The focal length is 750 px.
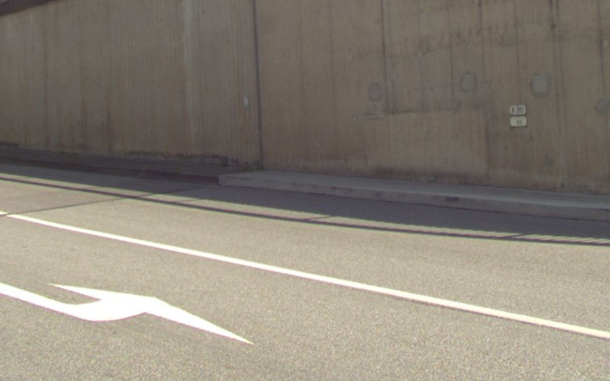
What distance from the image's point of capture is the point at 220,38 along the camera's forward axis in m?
13.5

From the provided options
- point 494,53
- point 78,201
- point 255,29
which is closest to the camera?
point 494,53

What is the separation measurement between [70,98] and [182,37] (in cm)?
405

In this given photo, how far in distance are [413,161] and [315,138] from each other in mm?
1829

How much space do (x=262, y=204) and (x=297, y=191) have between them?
1023 mm

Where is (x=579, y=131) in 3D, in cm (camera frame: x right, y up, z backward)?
(348, 74, -960)

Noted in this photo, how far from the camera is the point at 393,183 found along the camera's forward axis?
1126 cm

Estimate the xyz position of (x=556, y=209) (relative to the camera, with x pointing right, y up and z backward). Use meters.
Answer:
(2.87, -0.20, -8.75)

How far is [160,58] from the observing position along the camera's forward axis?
48.2 ft

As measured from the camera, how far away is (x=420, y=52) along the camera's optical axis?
10870mm

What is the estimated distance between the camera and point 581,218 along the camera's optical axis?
8611 mm

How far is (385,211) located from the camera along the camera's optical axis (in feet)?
31.4

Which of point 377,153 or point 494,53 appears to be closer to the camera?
point 494,53

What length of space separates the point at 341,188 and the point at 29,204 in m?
4.39

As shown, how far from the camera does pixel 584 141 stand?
959 centimetres

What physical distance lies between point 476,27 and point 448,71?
2.40 ft

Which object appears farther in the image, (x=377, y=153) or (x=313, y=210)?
(x=377, y=153)

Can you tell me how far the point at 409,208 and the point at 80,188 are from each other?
580 centimetres

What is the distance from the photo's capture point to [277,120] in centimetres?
1276

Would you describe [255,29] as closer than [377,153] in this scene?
No

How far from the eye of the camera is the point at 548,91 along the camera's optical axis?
9.77m

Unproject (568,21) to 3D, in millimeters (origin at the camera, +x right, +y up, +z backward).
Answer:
(3380, 2098, -9504)

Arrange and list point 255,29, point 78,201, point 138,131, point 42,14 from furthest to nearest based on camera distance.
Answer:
1. point 42,14
2. point 138,131
3. point 255,29
4. point 78,201
